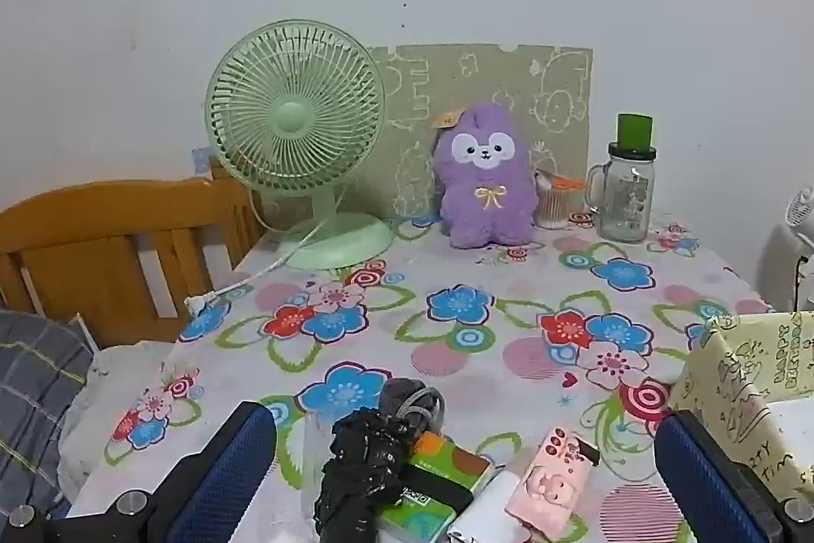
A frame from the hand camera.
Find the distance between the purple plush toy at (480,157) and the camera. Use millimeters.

635 millimeters

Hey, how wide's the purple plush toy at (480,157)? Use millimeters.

131 millimeters

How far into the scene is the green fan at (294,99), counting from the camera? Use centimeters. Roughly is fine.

46 centimeters

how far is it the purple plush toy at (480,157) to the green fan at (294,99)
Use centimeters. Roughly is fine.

28 centimeters

